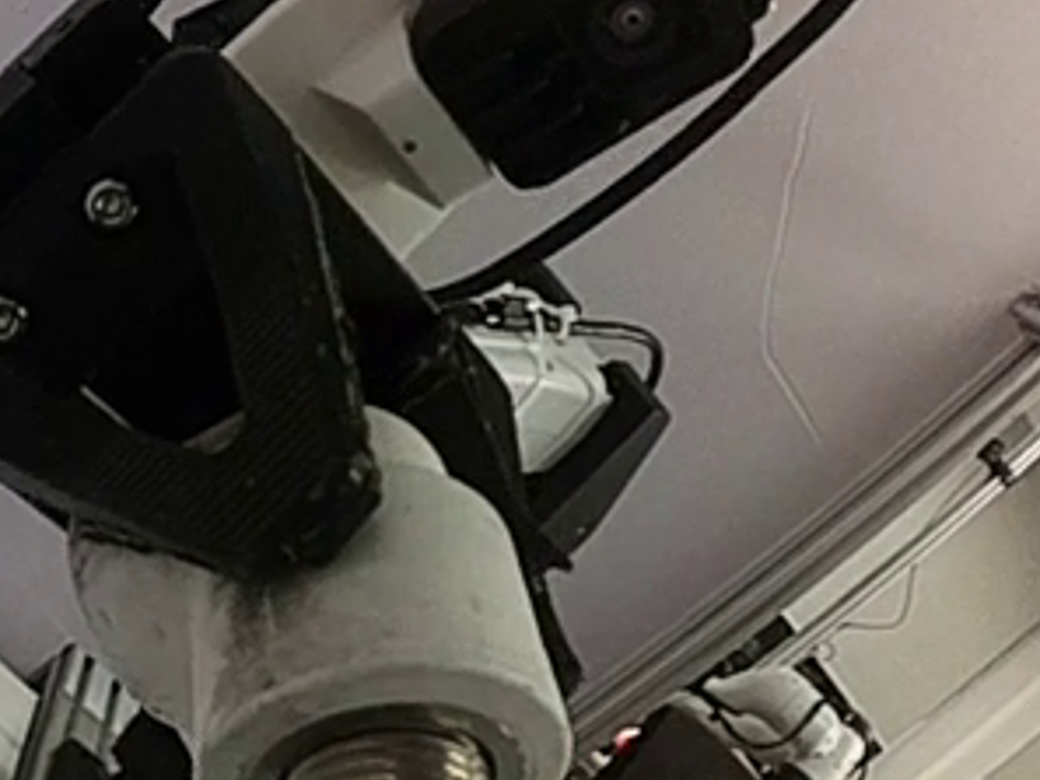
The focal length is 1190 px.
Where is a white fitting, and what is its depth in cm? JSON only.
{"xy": [414, 624], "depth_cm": 10.7}
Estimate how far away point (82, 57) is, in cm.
16.8
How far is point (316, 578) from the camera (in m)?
0.113
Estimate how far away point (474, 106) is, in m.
0.182
